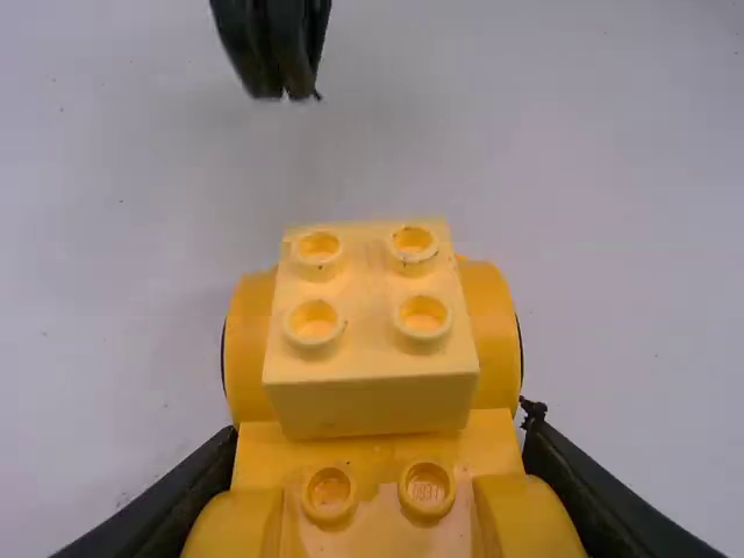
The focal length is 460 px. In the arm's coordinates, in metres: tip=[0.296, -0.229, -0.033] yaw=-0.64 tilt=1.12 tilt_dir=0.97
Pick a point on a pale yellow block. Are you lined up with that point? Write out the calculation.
Pale yellow block: at (370, 401)
Going straight down, the gripper lands at: (384, 448)
Error right in the image ≈ 0.001 m
Error up in the image ≈ -0.003 m
Image right, in the arm's axes = (cos(yaw), sin(yaw)) = (cos(-0.64), sin(-0.64)) = (0.802, -0.597)
Image up, in the arm's axes = (-sin(yaw), cos(yaw)) = (0.597, 0.802)
Move = error right × image right + error up × image up = 0.001 × (0.802, -0.597) + (-0.003) × (0.597, 0.802) = (-0.001, -0.003) m
New position = tip + move = (0.296, -0.229) + (-0.001, -0.003) = (0.295, -0.232) m
Distance to move = √((-0.001)² + (-0.003)²) = 0.003 m
Lined up (within 0.02 m)? 0.003 < 0.02, so yes
